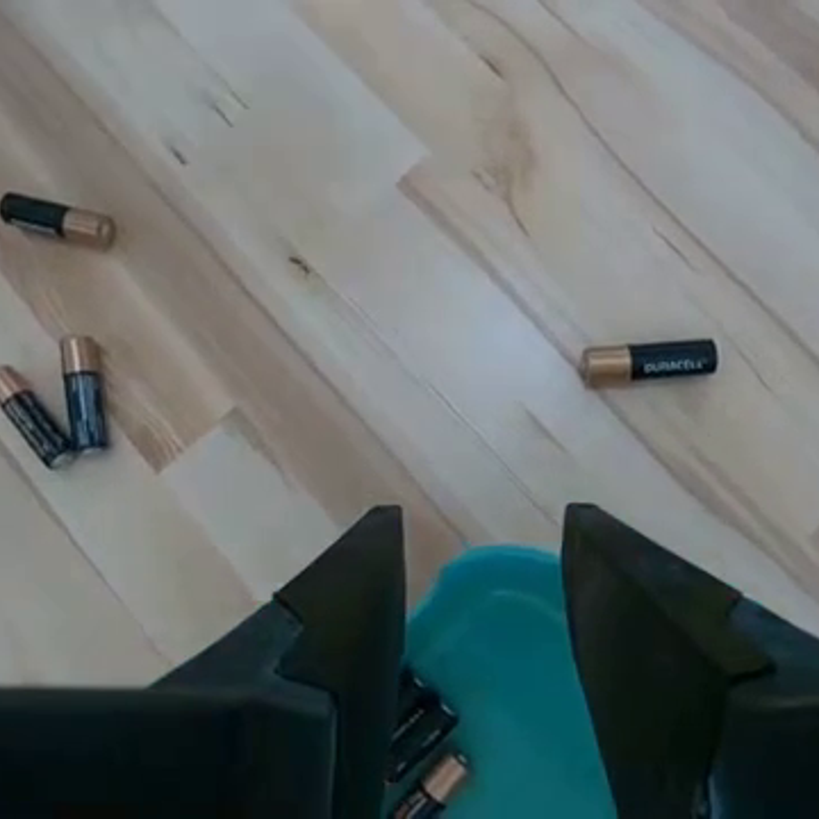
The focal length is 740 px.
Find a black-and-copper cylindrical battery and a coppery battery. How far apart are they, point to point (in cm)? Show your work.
Black-and-copper cylindrical battery: at (5, 385), depth ≈ 30.8 cm
Coppery battery: at (46, 217), depth ≈ 31.6 cm
Gap across the image ≈ 7.4 cm
Depth gap = 31.6 − 30.8 = 0.8 cm
Total distance = √(gap across the image² + depth gap²) = √(7.4² + 0.8²) = 7.4 cm
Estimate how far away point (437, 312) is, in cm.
30.3
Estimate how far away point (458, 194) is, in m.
0.310
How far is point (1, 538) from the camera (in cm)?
30.9
